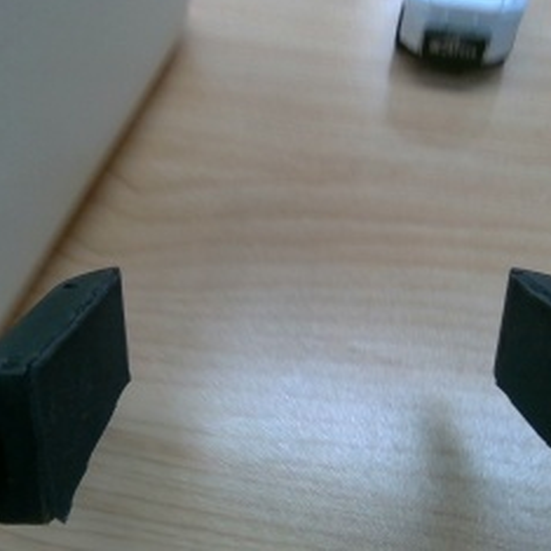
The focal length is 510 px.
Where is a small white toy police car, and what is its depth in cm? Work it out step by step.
Position in the image: (458, 22)
Endpoints: (399, 26), (517, 26)
Span in the image = 517 − 399 = 118 px
Real span ≈ 3.8 cm
Distance = focal length × real span ÷ span in the image = 510 × 3.8 ÷ 118 = 16.4 cm
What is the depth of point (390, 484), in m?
0.115
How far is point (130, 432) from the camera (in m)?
0.123
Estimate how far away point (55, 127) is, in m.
0.135
